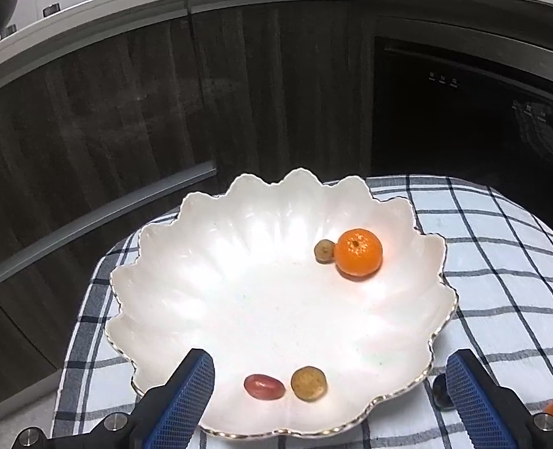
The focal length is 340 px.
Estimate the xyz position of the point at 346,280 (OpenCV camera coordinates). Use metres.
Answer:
(0.068, 0.054, 0.322)

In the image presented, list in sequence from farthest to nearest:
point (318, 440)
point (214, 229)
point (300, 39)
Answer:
point (300, 39) > point (214, 229) > point (318, 440)

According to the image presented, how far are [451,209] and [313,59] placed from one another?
1.567 feet

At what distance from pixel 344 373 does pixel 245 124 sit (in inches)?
22.71

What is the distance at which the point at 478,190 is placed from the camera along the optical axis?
0.42 m

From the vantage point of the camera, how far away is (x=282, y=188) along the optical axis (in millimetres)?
377

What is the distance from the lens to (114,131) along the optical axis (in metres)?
0.57

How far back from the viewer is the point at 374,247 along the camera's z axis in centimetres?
30.6

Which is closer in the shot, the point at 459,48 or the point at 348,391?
the point at 348,391

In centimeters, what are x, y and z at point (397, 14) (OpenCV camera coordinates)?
(23.4, -45.6, 59.1)

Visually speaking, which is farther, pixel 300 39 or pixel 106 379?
pixel 300 39

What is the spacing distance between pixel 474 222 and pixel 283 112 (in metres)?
0.49

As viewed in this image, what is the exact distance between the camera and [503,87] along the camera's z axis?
45.4cm

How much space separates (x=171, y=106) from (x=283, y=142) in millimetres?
278

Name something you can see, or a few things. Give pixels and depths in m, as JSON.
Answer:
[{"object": "tangerine", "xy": [359, 252], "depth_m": 0.305}, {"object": "white scalloped bowl", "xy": [179, 284], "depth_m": 0.323}, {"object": "small brownish fruit", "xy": [324, 251], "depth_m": 0.334}, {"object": "red grape", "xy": [265, 385], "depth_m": 0.229}, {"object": "yellow-brown fruit", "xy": [309, 382], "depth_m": 0.217}]

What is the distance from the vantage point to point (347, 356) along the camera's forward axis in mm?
254

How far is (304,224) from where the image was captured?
37.0 cm

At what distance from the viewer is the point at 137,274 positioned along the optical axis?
295 millimetres
